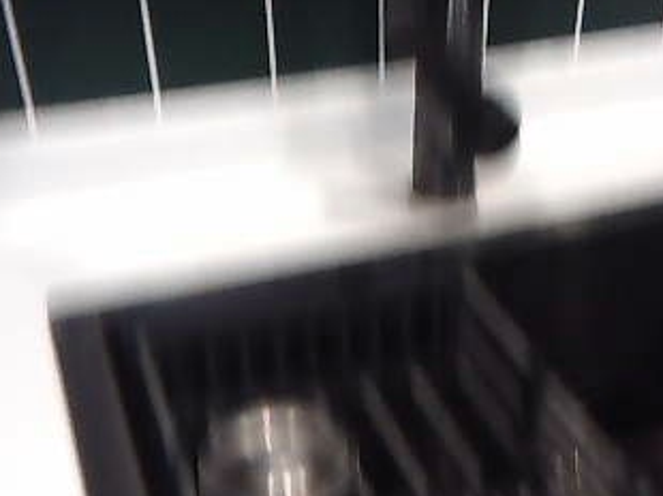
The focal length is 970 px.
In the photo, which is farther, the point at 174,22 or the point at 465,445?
the point at 174,22

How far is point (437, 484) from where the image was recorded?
0.526 meters

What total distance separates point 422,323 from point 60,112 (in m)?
0.262

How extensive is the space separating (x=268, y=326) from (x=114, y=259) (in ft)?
0.359

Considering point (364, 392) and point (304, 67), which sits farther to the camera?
point (304, 67)

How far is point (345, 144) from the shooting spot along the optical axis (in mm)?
696

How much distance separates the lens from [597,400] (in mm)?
699

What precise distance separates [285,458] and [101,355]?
0.109 meters

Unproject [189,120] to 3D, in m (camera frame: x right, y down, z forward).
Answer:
(-0.092, -0.082, 0.655)

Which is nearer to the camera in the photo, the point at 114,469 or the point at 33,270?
the point at 114,469

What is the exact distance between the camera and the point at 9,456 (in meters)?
0.444

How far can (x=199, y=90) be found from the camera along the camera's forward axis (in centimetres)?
65.8

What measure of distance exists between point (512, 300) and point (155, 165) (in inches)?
9.89

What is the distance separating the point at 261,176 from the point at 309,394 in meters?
0.173

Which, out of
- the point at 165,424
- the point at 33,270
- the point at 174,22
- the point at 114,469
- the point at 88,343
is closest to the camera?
the point at 114,469

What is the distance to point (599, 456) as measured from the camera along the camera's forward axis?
447mm

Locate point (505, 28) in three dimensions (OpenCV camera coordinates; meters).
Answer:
(0.125, -0.156, 0.711)

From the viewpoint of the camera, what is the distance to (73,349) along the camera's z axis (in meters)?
0.510

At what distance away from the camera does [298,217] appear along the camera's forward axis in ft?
2.101

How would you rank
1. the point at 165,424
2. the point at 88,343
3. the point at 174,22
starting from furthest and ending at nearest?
1. the point at 174,22
2. the point at 88,343
3. the point at 165,424

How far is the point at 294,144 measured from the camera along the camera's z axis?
683mm

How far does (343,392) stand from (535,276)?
0.148 meters

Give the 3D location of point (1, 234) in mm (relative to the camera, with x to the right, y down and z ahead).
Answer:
(-204, -7, 624)
